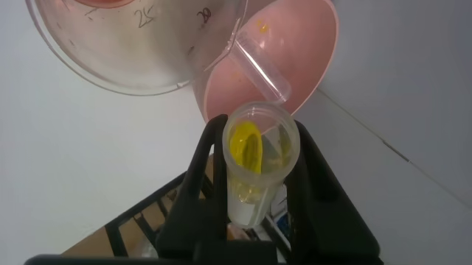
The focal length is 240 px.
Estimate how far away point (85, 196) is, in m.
0.284
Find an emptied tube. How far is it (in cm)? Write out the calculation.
Position in the image: (259, 68)
Edge pixels: (248, 78), (269, 60)
Size in pixels = √((269 − 248)² + (78 − 60)²) = 28 px
Real size ≈ 3.1 cm
Depth = focal length × real size ÷ size in pixels = 240 × 3.1 ÷ 28 = 26.6 cm
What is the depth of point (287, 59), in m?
0.272
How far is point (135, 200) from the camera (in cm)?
34.8
